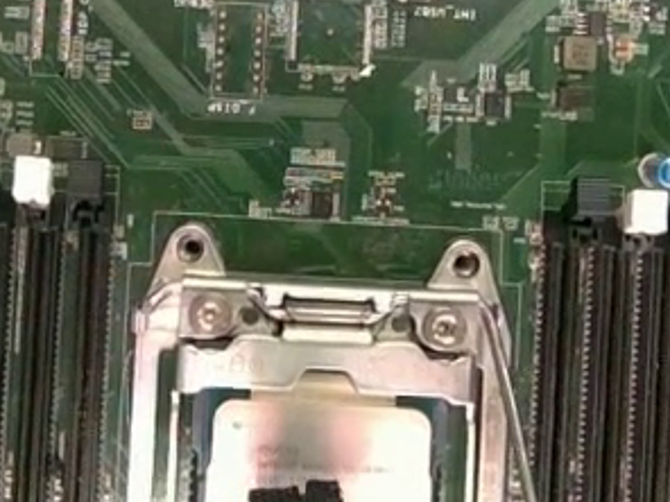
Point (567,308) or point (329,496): which one is farther away from the camera? -> point (567,308)
Point (329,496) is how far from point (252,7) in cm? -> 9.5
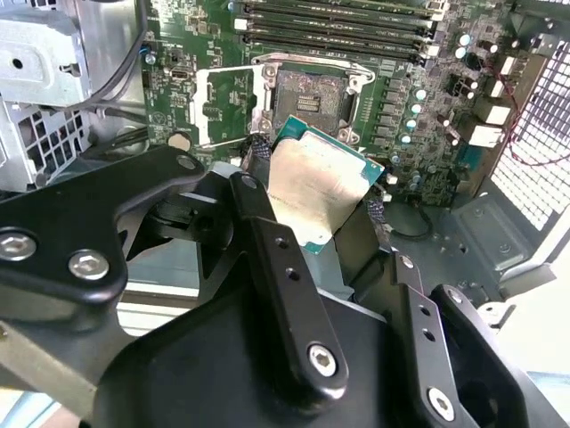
Point (560,199) or point (521,127): which one is farther away from the camera? -> point (521,127)
Point (79,186) is how far from point (325,166) in cm? -> 9.0
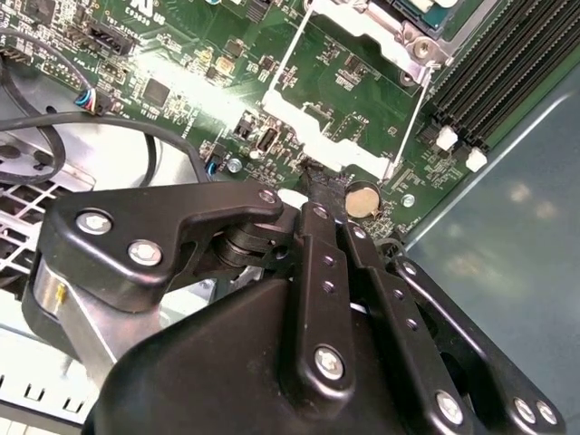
Point (14,101) or point (215,227): which one is farther away from the camera? -> point (14,101)
Point (108,415) is how far from point (23,90) in cm? -> 20.7
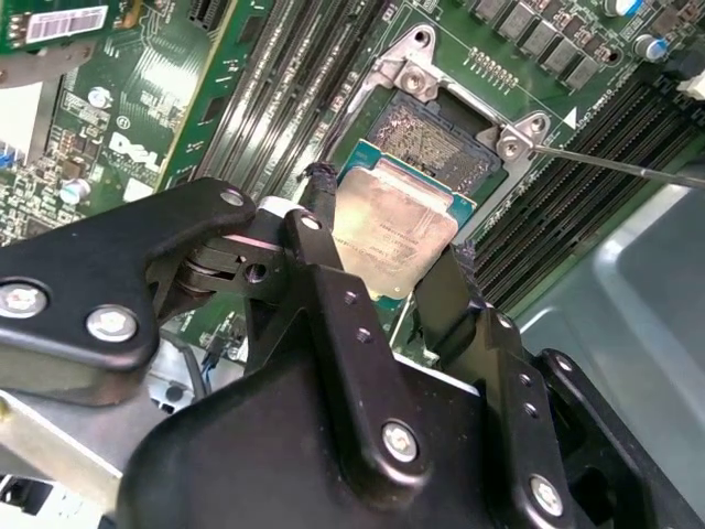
Point (173,392) or point (336,333): which one is farther away from the camera? -> point (173,392)
Point (503,139) is how far from point (336,333) in cm? -> 12.4
